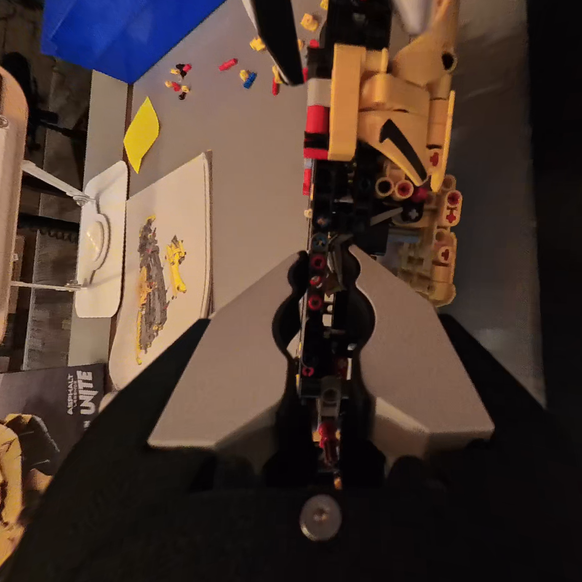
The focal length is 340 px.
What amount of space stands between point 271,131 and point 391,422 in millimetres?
294

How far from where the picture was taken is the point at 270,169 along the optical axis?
30.2cm

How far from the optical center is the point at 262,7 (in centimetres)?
11.3

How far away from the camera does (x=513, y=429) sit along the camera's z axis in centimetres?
6.2

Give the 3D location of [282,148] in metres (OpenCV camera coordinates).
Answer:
(-0.006, -0.124, 0.292)

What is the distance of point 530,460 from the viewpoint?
5.7cm

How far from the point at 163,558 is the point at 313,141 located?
0.104m

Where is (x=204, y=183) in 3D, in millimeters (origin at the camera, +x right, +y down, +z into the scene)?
(-88, -114, 367)

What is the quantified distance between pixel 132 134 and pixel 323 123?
19.14 inches

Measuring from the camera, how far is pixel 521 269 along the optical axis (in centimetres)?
16.3

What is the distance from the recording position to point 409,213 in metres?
0.125

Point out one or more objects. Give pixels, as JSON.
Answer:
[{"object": "half-built lego model", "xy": [361, 141]}]

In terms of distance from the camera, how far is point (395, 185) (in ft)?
0.387

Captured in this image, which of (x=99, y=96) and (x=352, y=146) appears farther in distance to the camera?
(x=99, y=96)

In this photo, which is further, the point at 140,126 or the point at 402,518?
the point at 140,126

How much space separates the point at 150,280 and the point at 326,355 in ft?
1.159

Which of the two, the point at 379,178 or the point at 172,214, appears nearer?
the point at 379,178

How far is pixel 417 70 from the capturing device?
0.339 ft
